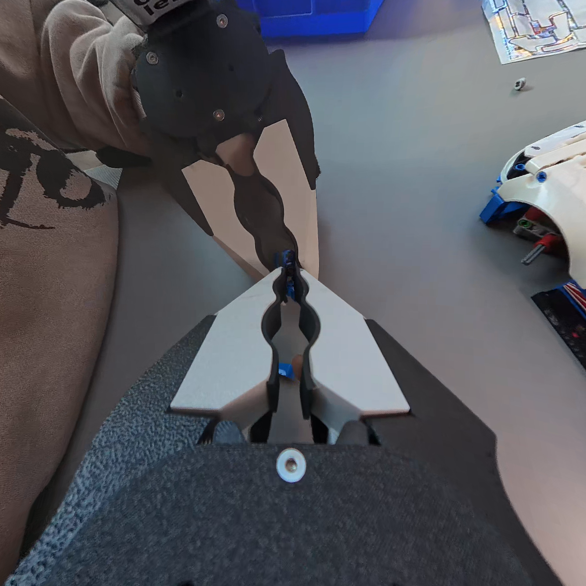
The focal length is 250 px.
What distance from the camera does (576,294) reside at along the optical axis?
0.445ft

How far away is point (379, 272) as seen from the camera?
18.0 centimetres

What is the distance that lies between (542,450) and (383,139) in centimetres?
24.7

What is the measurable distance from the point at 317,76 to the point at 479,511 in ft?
1.230

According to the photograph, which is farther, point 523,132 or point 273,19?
point 273,19

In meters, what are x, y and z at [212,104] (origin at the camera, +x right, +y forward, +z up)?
(-0.043, 0.131, 0.101)

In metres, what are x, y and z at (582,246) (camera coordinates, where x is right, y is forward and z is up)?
(0.142, 0.121, 0.023)

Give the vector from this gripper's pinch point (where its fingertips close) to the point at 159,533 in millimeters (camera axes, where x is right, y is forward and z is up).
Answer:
(-22, -112, -55)

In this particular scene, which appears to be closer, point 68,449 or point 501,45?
point 68,449

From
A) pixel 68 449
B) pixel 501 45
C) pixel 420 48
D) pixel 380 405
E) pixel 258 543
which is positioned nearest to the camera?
pixel 258 543

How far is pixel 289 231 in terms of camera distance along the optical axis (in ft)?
0.499

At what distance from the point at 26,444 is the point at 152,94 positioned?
223 millimetres

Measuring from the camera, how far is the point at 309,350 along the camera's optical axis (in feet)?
0.267

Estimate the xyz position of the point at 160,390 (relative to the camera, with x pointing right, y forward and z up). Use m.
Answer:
(-0.037, 0.068, -0.027)

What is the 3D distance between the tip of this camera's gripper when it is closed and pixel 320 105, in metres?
0.220

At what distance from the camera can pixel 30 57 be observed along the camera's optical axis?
0.744 feet

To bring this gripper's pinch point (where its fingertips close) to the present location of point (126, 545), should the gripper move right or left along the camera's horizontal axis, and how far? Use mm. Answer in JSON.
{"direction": "left", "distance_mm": 27}

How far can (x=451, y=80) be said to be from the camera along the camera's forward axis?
23.6cm

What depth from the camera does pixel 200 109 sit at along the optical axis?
0.432 ft

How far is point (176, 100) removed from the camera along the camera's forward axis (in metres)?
0.131

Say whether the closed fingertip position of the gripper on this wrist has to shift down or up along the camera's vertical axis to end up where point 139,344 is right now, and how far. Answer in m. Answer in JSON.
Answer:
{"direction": "down", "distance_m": 0.057}

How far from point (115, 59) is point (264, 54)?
162 mm

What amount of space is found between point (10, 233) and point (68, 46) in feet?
0.620

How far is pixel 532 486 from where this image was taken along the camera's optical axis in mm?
121

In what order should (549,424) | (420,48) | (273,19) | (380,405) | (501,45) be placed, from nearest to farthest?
(380,405)
(549,424)
(501,45)
(420,48)
(273,19)

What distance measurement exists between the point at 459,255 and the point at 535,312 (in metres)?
0.054

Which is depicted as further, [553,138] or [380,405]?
[553,138]
